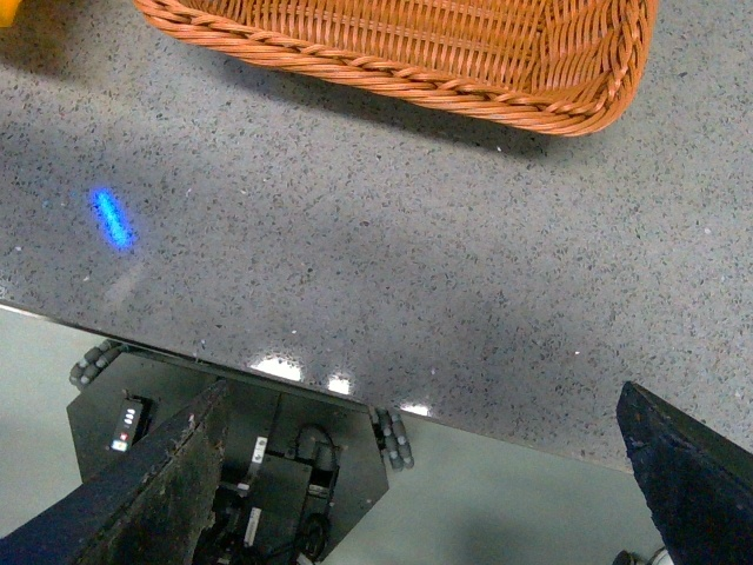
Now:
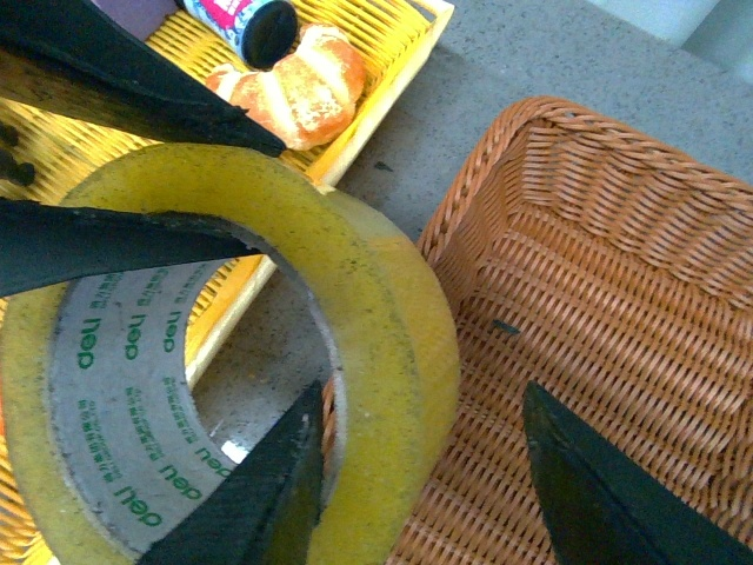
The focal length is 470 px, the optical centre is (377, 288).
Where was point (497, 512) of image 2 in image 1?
out of view
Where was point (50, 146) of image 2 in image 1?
out of view
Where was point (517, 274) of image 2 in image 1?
out of view
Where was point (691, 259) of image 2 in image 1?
out of view
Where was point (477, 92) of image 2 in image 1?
out of view
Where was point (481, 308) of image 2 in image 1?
out of view
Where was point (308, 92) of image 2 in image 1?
out of view
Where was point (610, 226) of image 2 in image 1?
out of view
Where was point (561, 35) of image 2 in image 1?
out of view
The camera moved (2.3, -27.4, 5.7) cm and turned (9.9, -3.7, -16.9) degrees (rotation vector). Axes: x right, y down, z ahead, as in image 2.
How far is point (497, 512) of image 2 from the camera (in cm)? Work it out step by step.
Same point in image 1: out of view, so can't triangulate
Estimated depth ≈ 25.1 cm
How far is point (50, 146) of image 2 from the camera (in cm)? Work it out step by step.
Same point in image 1: out of view, so can't triangulate
Estimated depth ≈ 31.1 cm
